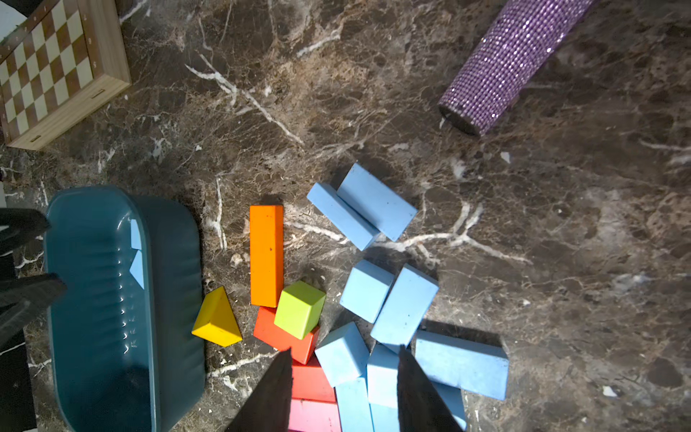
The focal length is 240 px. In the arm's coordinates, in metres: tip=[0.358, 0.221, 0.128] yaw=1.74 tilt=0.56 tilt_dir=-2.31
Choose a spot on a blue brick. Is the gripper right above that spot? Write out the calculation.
Blue brick: at (370, 281)
Where the gripper would land: (386, 294)
Gap right in the image ~ -0.011 m
Gap up in the image ~ 0.008 m
Image right, in the arm's axes = (cos(yaw), sin(yaw)) = (cos(1.74), sin(1.74)) = (-0.168, 0.986)
Image up, in the arm's axes = (-sin(yaw), cos(yaw)) = (-0.986, -0.168)
Move = gap right * image right + gap up * image up = -0.011 * (-0.168, 0.986) + 0.008 * (-0.986, -0.168) = (-0.006, -0.012) m
Goal = tip + move = (0.358, 0.221) + (-0.006, -0.012) = (0.352, 0.209) m
Length of the move = sqrt((-0.006)**2 + (-0.012)**2) = 0.013 m
Lined up (within 0.02 m)? 0.013 < 0.02, so yes
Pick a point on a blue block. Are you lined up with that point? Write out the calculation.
Blue block: at (368, 195)
Where the gripper would land: (386, 294)
Gap right in the image ~ -0.017 m
Gap up in the image ~ 0.068 m
Image right, in the arm's axes = (cos(yaw), sin(yaw)) = (cos(1.74), sin(1.74)) = (-0.168, 0.986)
Image up, in the arm's axes = (-sin(yaw), cos(yaw)) = (-0.986, -0.168)
Move = gap right * image right + gap up * image up = -0.017 * (-0.168, 0.986) + 0.068 * (-0.986, -0.168) = (-0.064, -0.028) m
Goal = tip + move = (0.358, 0.221) + (-0.064, -0.028) = (0.294, 0.193) m
Length of the move = sqrt((-0.064)**2 + (-0.028)**2) = 0.070 m
Lined up (within 0.02 m)? 0.070 >= 0.02, so no
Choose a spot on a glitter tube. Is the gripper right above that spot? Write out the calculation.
Glitter tube: at (531, 26)
Where the gripper would land: (386, 294)
Gap right in the image ~ 0.080 m
Gap up in the image ~ 0.151 m
Image right, in the arm's axes = (cos(yaw), sin(yaw)) = (cos(1.74), sin(1.74)) = (-0.168, 0.986)
Image up, in the arm's axes = (-sin(yaw), cos(yaw)) = (-0.986, -0.168)
Move = gap right * image right + gap up * image up = 0.080 * (-0.168, 0.986) + 0.151 * (-0.986, -0.168) = (-0.162, 0.054) m
Goal = tip + move = (0.358, 0.221) + (-0.162, 0.054) = (0.196, 0.275) m
Length of the move = sqrt((-0.162)**2 + 0.054**2) = 0.171 m
Lined up (within 0.02 m)? 0.171 >= 0.02, so no
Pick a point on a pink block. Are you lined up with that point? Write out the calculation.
Pink block: at (313, 416)
Where the gripper would land: (386, 294)
Gap right in the image ~ -0.066 m
Gap up in the image ~ -0.115 m
Image right, in the arm's axes = (cos(yaw), sin(yaw)) = (cos(1.74), sin(1.74)) = (-0.168, 0.986)
Image up, in the arm's axes = (-sin(yaw), cos(yaw)) = (-0.986, -0.168)
Move = gap right * image right + gap up * image up = -0.066 * (-0.168, 0.986) + (-0.115) * (-0.986, -0.168) = (0.124, -0.046) m
Goal = tip + move = (0.358, 0.221) + (0.124, -0.046) = (0.482, 0.175) m
Length of the move = sqrt(0.124**2 + (-0.046)**2) = 0.132 m
Lined up (within 0.02 m)? 0.132 >= 0.02, so no
